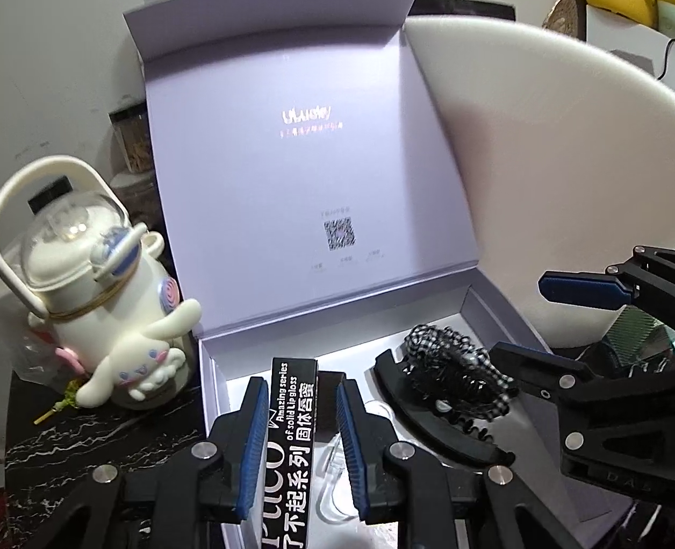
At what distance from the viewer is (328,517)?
163 millimetres

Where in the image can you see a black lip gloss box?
[292,455]

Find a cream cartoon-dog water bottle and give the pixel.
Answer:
(97,294)

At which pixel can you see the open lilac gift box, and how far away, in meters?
(215, 385), 0.200 meters

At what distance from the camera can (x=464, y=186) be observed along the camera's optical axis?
24.7cm

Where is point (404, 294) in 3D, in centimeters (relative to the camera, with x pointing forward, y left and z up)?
(24.3, -5.1, -1.5)

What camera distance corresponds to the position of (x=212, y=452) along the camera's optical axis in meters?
0.07

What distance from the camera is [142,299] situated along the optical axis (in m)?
0.17

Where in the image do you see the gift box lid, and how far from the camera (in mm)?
(301, 165), 216 mm

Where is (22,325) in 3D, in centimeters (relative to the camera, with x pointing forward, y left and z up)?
(15.7, 23.0, -3.2)

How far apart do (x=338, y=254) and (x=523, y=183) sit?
14.7 centimetres

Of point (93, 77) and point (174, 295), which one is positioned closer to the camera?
point (174, 295)

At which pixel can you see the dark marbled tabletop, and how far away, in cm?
[54, 439], 18.3 cm

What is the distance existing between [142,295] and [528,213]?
0.883ft

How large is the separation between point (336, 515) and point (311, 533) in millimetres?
19

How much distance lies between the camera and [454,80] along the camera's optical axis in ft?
0.70

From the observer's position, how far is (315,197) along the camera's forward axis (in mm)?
218

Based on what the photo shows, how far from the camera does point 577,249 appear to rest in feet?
0.68

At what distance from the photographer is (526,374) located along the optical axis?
13.5 cm

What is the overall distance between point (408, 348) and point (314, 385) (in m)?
0.10

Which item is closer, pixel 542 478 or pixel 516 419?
pixel 542 478
